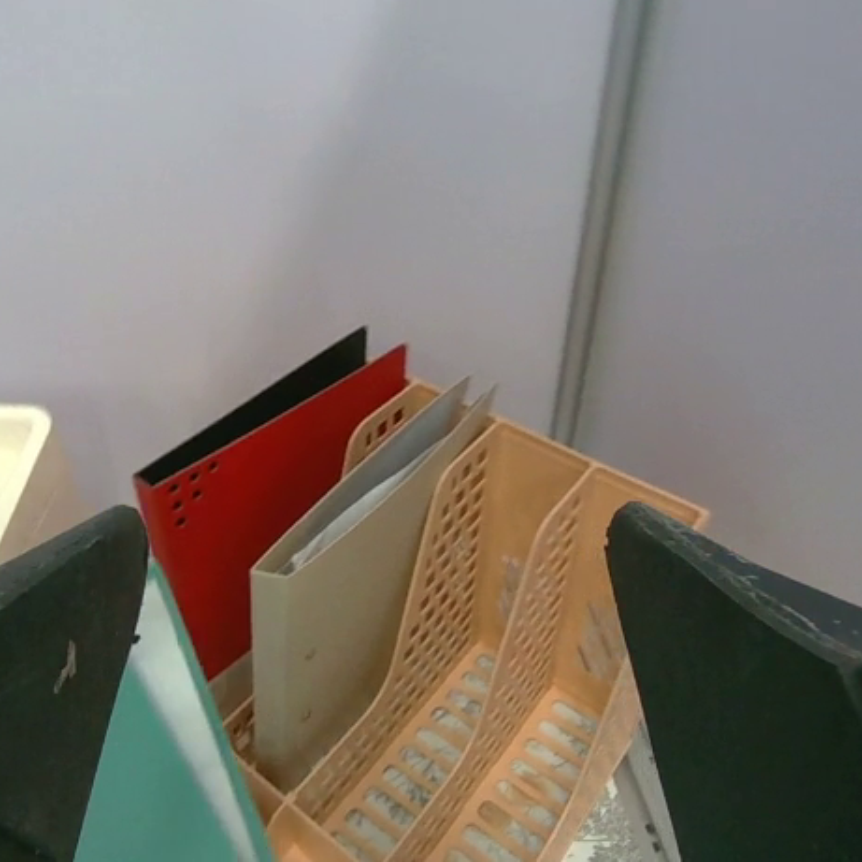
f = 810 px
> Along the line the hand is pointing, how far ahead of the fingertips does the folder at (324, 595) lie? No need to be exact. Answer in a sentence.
It's 159 mm.
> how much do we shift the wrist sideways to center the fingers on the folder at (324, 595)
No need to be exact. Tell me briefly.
Roughly 34 mm left.
